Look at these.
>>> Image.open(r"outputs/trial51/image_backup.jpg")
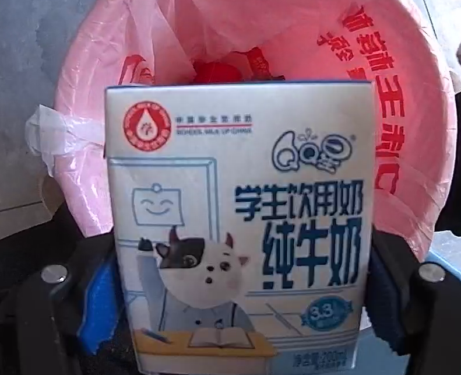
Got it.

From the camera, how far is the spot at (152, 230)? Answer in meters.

0.083

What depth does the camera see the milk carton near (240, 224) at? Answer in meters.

0.083

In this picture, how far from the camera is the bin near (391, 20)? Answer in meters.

0.211

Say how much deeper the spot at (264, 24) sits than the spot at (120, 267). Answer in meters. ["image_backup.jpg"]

0.213

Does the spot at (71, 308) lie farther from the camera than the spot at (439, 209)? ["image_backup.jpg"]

no

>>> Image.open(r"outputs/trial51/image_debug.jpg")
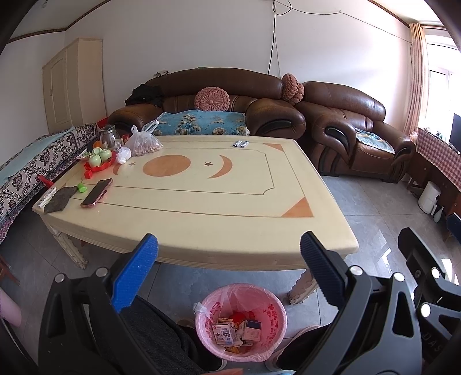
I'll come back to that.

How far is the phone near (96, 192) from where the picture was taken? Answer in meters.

0.506

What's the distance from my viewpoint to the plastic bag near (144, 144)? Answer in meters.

0.793

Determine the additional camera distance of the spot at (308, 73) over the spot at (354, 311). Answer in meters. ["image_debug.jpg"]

1.701

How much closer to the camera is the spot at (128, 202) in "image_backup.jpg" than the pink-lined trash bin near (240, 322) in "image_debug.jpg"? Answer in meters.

0.448

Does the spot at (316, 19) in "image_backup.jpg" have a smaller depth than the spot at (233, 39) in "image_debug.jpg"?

yes

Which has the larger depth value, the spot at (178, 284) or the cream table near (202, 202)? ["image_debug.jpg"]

spot at (178, 284)

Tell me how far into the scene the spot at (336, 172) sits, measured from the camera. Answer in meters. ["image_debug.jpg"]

1.517

